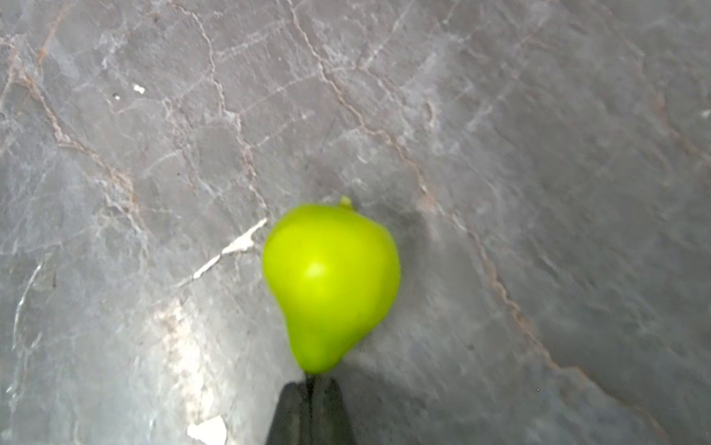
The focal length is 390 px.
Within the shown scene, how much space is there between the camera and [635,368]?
0.345 feet

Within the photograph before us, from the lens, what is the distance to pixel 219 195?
11.2 centimetres

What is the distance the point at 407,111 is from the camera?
114mm

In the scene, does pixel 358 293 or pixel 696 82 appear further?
pixel 696 82

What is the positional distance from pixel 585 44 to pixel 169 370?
14.5cm

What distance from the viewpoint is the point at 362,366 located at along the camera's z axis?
0.105 meters

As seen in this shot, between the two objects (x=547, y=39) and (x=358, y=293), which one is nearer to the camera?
(x=358, y=293)

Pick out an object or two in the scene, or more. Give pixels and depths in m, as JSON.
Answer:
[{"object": "pear", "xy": [332, 280], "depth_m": 0.082}]

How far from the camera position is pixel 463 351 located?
0.106 m

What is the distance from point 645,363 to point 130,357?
0.130 m

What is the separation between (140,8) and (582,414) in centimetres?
16.9

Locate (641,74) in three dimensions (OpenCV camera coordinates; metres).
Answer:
(0.078, -0.039, 0.114)

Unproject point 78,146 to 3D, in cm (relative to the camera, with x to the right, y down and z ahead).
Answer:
(-9.0, -2.3, 11.4)

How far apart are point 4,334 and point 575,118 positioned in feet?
0.572

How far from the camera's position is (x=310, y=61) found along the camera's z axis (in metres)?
0.117

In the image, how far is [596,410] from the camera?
0.104 metres

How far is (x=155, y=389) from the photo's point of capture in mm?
105
